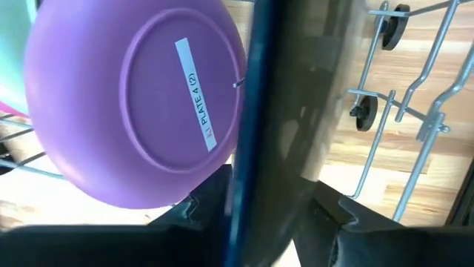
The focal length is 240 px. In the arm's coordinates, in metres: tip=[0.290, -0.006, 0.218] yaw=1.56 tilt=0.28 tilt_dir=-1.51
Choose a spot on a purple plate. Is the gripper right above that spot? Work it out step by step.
Purple plate: at (135, 62)
Spot straight below the gripper: (293, 86)
Offset right in the image ≈ -0.076 m
Offset up in the image ≈ 0.044 m
Image right, in the arm's axes = (cos(yaw), sin(yaw)) = (cos(1.56), sin(1.56)) = (0.011, 1.000)
Image up, in the arm's axes = (-sin(yaw), cos(yaw)) = (-1.000, 0.011)
Move = offset right · image right + offset up · image up = -0.076 · (0.011, 1.000) + 0.044 · (-1.000, 0.011) = (-0.045, -0.076) m
Goal = tip + move = (0.290, -0.006) + (-0.045, -0.076) = (0.245, -0.082) m
Length of the move = √((-0.045)² + (-0.076)²) = 0.088 m
Lined up (within 0.02 m)? 0.088 ≥ 0.02, so no
